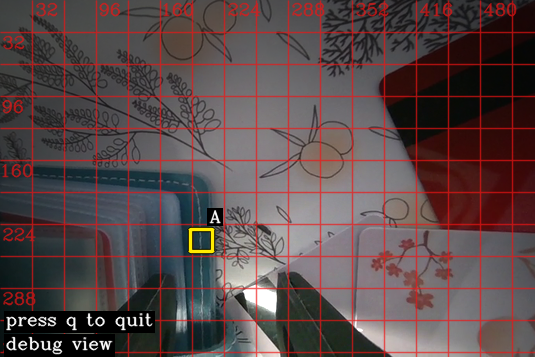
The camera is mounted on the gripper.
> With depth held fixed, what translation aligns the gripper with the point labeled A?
8 mm left, 13 mm up
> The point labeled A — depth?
96 mm
